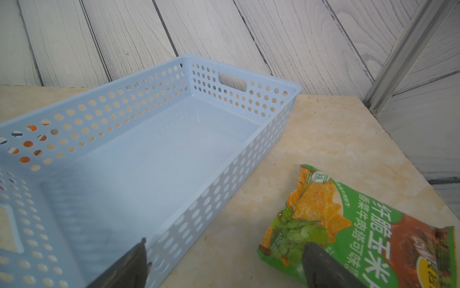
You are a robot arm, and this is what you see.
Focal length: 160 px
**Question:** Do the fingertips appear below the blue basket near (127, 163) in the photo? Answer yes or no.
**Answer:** yes

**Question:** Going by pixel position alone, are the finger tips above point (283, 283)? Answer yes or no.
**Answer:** yes

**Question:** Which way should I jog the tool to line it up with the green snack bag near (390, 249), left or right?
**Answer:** right

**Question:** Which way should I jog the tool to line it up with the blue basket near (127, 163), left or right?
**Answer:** left

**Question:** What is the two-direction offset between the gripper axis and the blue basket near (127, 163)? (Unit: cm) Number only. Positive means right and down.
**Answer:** (-15.0, 3.1)

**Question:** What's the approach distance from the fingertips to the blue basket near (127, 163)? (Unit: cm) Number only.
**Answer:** 14.4

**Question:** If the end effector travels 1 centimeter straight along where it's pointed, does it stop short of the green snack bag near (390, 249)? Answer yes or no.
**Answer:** yes

